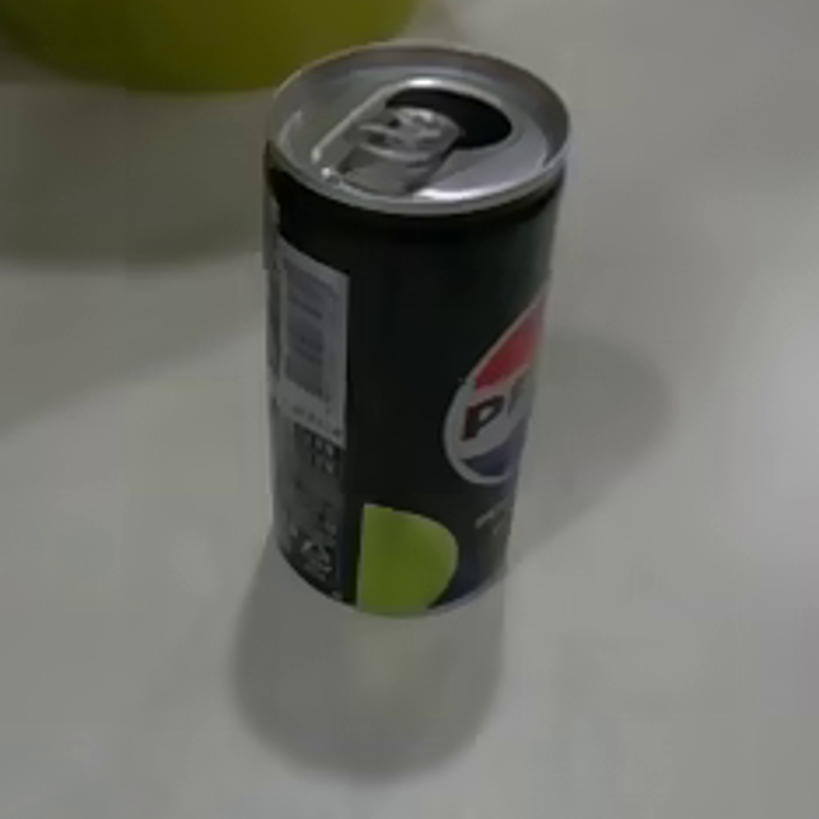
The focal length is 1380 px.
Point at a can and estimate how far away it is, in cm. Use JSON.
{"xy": [411, 330], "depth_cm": 23.3}
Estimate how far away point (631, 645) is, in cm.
28.6
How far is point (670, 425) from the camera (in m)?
0.332
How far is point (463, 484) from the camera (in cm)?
26.3
